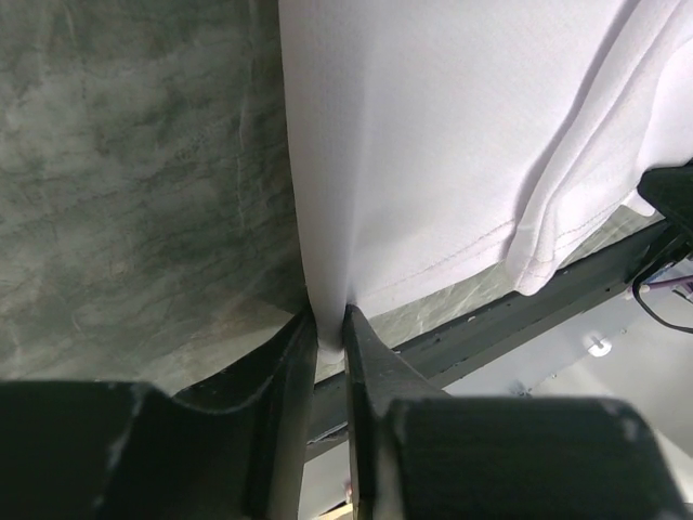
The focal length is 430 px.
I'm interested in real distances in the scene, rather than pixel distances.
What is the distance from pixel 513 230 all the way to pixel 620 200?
7.5 centimetres

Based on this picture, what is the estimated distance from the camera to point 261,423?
0.063 metres

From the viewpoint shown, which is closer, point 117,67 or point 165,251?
point 117,67

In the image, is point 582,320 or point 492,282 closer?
point 492,282

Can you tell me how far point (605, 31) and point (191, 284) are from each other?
13.2 cm

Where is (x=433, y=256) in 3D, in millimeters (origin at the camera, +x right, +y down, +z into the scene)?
(35, -3, 168)

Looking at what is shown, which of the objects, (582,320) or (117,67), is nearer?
(117,67)

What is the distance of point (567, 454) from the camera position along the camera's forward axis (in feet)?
0.101

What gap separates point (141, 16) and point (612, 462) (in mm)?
76

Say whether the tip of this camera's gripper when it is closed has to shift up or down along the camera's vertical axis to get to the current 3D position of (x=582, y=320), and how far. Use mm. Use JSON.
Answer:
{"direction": "down", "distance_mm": 43}

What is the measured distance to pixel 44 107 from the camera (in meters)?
0.063

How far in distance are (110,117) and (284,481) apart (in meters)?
0.075

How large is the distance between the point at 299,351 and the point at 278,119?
0.178 feet

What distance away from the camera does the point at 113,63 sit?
63 millimetres

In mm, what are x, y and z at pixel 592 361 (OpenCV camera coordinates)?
(593, 235, 1004)

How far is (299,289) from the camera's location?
0.448 ft

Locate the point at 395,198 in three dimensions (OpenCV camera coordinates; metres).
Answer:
(0.015, -0.019, 0.128)

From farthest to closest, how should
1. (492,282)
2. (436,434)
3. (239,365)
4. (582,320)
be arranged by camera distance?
(582,320) → (492,282) → (239,365) → (436,434)

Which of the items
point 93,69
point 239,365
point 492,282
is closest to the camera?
point 93,69

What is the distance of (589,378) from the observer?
3.388ft

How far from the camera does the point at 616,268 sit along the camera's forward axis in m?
0.332

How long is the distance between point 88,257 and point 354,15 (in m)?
0.071

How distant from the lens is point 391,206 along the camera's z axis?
13.0cm

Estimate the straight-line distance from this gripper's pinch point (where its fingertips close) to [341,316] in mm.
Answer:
11

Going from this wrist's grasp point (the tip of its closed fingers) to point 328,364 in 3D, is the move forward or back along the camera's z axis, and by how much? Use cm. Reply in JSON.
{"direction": "forward", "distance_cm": 4.7}

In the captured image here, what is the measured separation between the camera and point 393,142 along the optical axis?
109 millimetres

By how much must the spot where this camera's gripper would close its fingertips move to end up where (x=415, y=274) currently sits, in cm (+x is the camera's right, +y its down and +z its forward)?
(3.4, -1.3, 2.2)
